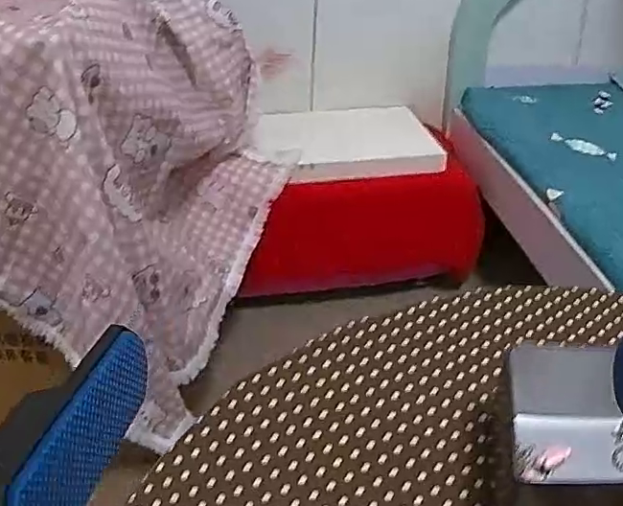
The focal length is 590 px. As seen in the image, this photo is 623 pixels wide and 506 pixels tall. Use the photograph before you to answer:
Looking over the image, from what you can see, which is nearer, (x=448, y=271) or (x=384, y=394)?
(x=384, y=394)

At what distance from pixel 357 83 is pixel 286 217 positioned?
466 millimetres

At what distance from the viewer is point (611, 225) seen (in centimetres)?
101.9

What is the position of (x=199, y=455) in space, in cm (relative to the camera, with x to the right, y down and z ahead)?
(-6.9, 12.3, 33.7)

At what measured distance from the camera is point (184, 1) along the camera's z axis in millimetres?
1067

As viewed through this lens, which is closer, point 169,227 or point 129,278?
point 129,278

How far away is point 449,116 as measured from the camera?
5.182ft

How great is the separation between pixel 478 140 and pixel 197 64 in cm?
72.2

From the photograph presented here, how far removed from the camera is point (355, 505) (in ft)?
1.011

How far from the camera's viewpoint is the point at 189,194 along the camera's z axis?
4.030 feet

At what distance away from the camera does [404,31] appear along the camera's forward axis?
1450 millimetres

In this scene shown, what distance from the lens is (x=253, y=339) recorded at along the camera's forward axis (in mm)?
1385

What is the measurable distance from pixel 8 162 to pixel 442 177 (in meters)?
0.947

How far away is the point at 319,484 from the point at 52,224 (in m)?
0.587

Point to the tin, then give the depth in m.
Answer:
[557, 383], 0.324 m

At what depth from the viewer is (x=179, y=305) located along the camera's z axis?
0.943 meters

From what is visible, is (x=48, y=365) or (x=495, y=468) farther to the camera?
(x=48, y=365)

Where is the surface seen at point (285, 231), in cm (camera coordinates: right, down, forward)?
(-5.9, -4.8, 132.4)
